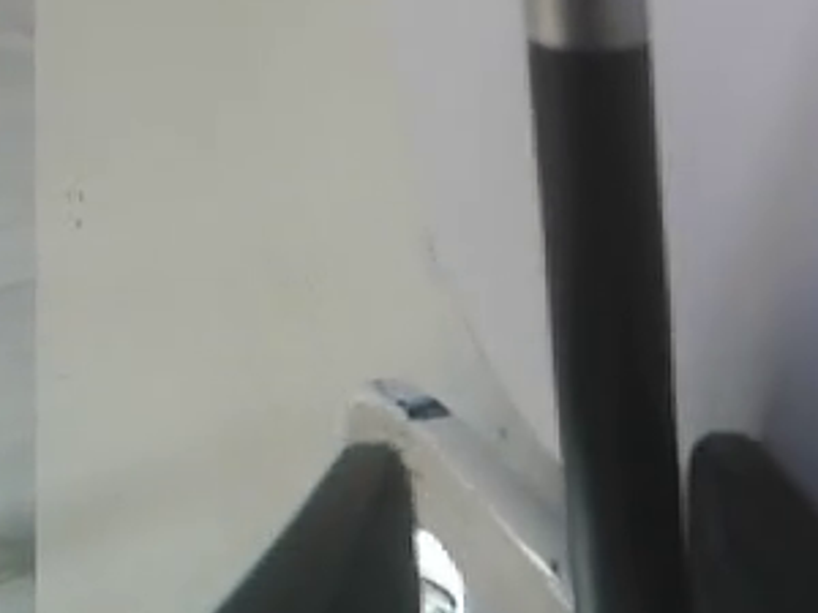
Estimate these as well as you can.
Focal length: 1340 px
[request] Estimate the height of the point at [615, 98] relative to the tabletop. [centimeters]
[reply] 3.2 cm
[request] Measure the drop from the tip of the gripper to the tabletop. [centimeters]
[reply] 3.9 cm
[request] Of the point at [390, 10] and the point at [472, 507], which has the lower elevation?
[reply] The point at [390, 10]
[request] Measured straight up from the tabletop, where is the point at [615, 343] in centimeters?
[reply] 3.2 cm
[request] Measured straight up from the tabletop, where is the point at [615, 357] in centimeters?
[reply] 3.2 cm
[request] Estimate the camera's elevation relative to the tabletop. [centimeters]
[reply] 9.0 cm
